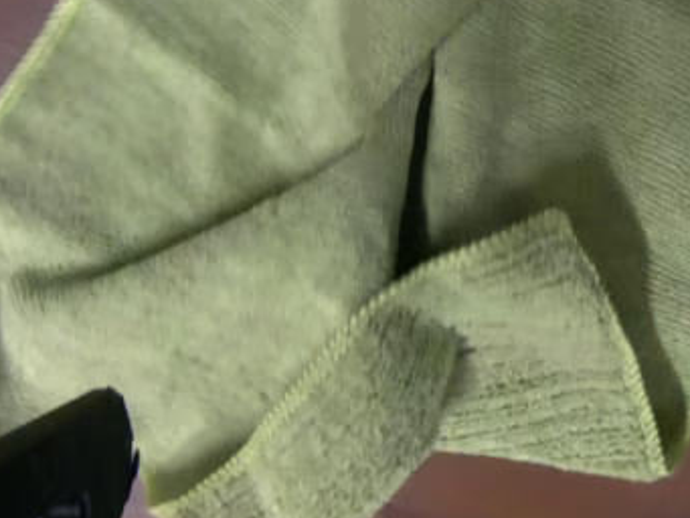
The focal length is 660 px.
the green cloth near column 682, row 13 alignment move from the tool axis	right: 2.6 inches / up: 1.7 inches
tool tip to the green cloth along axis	4.4 inches
